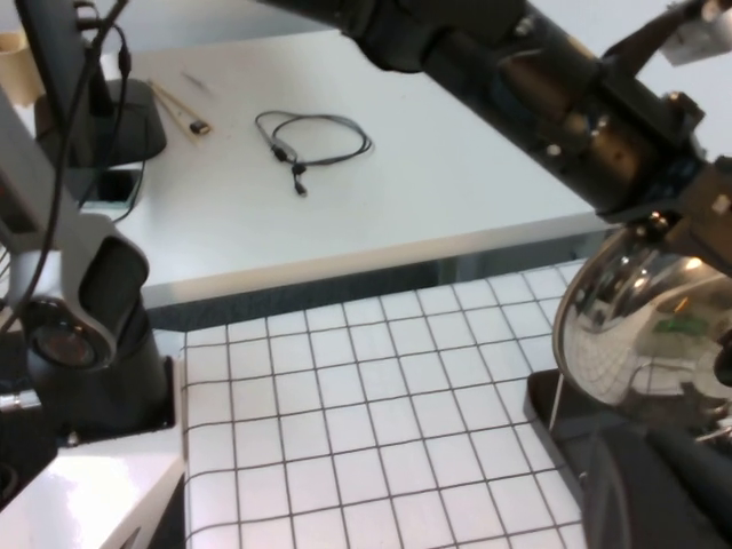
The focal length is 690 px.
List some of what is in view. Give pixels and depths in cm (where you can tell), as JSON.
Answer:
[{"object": "lid", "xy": [641, 326], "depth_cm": 40.8}, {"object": "rack", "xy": [569, 429], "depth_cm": 57.8}, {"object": "cable", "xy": [315, 136]}]

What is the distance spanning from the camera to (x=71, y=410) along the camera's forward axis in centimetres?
55.6

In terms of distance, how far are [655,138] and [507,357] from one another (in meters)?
0.360

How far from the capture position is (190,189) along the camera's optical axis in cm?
84.6

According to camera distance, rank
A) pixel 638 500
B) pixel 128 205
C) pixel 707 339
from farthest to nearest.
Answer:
pixel 128 205
pixel 707 339
pixel 638 500

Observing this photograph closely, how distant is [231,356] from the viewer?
65.6cm

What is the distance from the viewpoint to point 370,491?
554 millimetres

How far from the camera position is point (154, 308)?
2.419ft

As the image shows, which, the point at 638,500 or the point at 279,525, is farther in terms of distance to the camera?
the point at 279,525

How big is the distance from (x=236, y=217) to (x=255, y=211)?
0.024 metres

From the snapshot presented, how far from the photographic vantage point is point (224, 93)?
101.7cm

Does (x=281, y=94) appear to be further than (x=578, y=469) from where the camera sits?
Yes

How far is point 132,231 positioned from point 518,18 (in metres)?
0.581

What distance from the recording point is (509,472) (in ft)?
1.859

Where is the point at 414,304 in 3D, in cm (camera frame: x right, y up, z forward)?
(5.2, -1.5, 70.6)

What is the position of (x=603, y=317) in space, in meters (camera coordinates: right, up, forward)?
(0.143, -0.017, 0.418)

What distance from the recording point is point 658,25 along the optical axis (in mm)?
329

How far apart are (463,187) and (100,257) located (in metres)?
0.468
